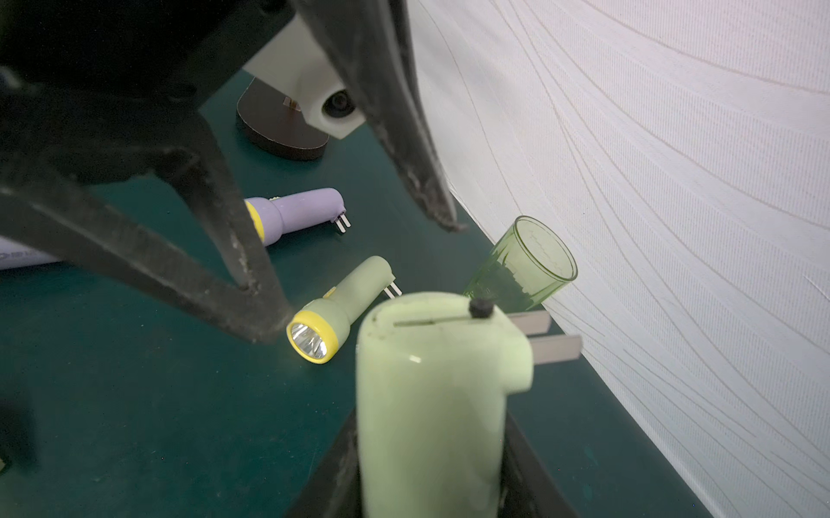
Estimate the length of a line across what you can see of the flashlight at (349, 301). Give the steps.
Actual span ≈ 12.5 cm
Opposite edges: (296, 351), (389, 266)
Apparent span = sqrt((389 - 296)^2 + (351 - 266)^2) = 126 px
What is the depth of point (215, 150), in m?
0.084
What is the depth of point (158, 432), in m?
0.190
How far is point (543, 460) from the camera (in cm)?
33.2
